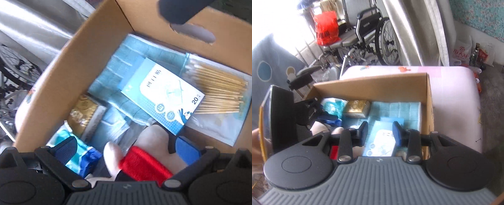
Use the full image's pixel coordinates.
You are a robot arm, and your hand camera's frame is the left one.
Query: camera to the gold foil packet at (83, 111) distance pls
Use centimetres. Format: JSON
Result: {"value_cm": 27.5}
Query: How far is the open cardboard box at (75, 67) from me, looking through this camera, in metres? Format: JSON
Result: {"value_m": 0.244}
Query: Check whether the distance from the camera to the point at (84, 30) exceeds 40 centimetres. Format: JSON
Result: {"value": false}
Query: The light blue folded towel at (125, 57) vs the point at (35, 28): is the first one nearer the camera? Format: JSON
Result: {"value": true}
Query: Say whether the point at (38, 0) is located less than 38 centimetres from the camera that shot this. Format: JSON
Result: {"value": false}
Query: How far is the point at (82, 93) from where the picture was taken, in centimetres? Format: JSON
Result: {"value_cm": 28.9}
